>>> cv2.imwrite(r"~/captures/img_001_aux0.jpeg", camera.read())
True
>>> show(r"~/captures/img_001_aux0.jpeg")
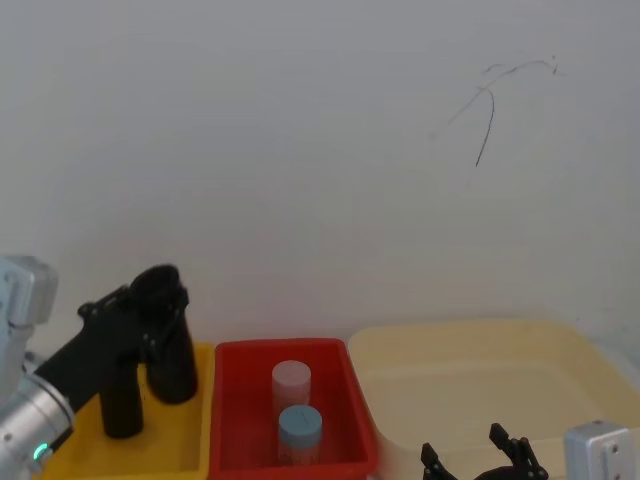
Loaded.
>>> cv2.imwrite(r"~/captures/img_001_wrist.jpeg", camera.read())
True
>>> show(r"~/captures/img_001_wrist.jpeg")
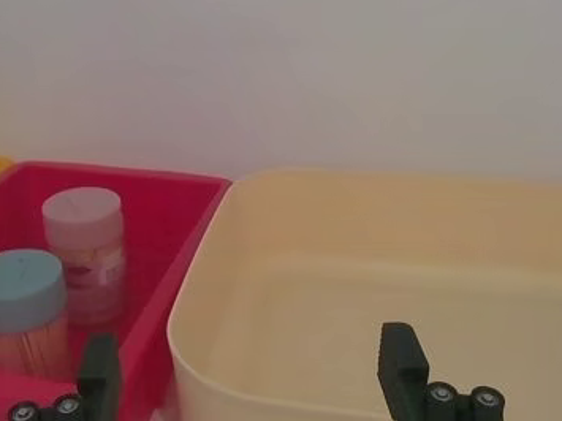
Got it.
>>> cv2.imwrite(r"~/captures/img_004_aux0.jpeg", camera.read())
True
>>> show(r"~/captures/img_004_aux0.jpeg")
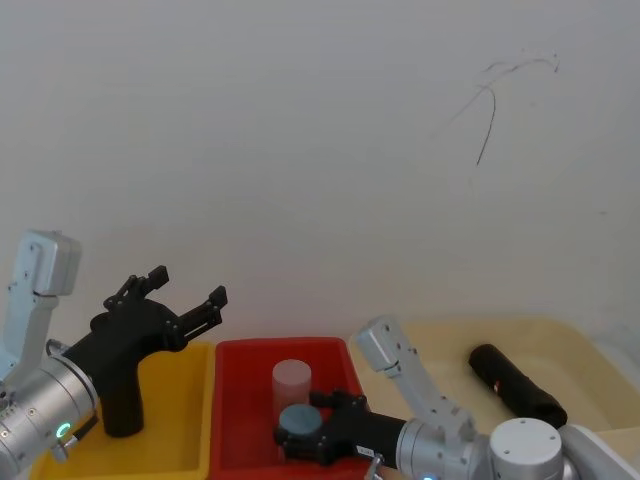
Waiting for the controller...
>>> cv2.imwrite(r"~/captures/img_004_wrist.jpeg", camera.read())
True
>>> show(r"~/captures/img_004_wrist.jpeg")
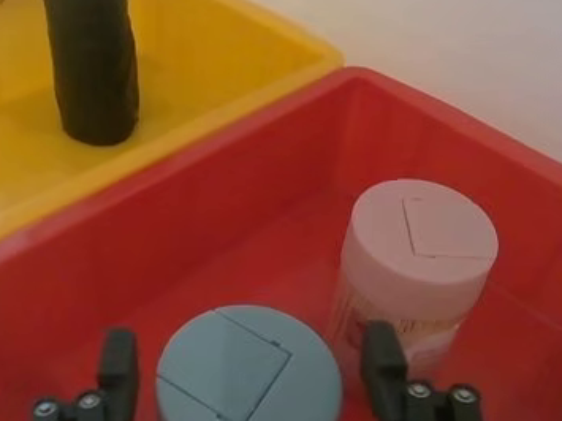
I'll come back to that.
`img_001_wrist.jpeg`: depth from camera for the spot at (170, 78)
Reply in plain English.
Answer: The camera's distance to the spot at (170, 78) comes out to 19.8 in.
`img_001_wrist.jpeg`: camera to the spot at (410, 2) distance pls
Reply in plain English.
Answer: The camera's distance to the spot at (410, 2) comes out to 17.8 in.
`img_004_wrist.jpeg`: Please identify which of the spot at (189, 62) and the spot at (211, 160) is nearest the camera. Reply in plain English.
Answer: Of the spot at (211, 160) and the spot at (189, 62), the one nearer the lens is the spot at (211, 160).
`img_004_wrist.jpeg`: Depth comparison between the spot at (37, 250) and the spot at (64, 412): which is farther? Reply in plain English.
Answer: For the spot at (37, 250) versus the spot at (64, 412), the deeper object is the spot at (37, 250).
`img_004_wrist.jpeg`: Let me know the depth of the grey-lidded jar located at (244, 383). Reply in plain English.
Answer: The z-distance from the camera to the grey-lidded jar located at (244, 383) is 6.3 in.
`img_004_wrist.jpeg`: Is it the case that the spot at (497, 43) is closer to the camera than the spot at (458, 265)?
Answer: No.
